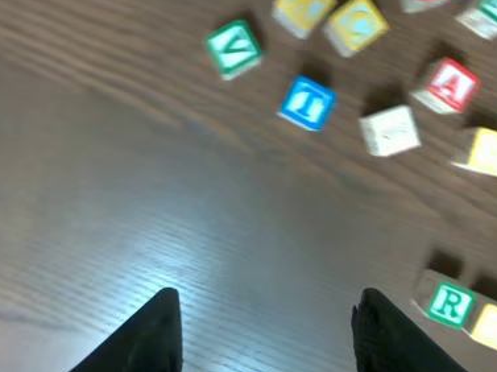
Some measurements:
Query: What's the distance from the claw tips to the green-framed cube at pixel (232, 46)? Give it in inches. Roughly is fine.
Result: 9
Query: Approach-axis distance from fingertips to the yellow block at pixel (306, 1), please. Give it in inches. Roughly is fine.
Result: 10
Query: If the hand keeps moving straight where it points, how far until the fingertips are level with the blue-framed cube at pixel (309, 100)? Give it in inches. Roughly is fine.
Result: 9
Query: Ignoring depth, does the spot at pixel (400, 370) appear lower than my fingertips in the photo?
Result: yes
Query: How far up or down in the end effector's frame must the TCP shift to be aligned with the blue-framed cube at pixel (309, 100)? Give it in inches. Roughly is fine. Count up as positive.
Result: -1
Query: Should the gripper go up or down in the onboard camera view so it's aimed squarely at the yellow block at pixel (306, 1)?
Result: up
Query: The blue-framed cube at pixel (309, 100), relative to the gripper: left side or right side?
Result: right
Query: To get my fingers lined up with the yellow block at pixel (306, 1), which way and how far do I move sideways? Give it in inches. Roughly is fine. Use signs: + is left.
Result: -1
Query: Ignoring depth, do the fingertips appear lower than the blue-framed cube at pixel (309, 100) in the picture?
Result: yes
